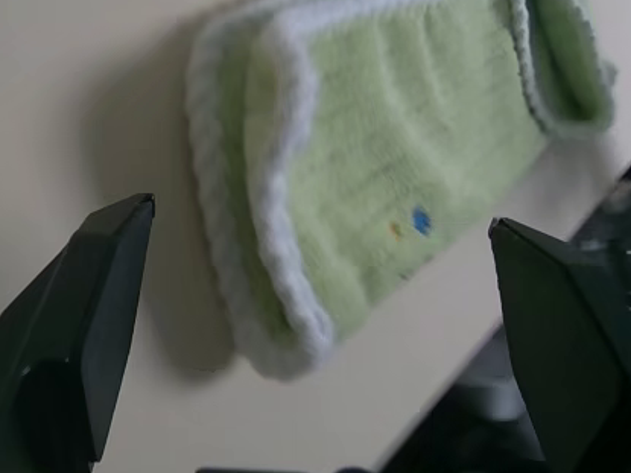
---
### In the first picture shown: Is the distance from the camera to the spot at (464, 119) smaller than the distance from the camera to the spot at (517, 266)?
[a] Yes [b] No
b

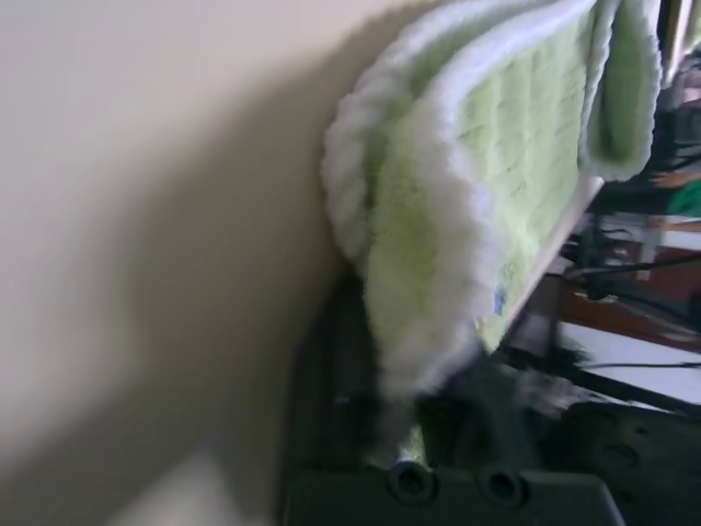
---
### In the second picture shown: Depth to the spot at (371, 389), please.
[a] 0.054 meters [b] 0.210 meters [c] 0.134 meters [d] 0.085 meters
d

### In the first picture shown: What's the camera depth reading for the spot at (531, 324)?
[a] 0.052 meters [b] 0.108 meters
b

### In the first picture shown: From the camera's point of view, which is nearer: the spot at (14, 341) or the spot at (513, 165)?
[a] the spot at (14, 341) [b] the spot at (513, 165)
a

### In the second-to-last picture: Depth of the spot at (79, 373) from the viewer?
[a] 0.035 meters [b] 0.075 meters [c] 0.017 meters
b

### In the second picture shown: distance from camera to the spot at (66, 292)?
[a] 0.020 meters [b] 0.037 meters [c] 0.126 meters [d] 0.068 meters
d

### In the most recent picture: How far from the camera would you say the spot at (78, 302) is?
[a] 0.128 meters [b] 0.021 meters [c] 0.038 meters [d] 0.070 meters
d

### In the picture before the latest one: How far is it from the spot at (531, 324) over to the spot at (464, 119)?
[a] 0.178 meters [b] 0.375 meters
a

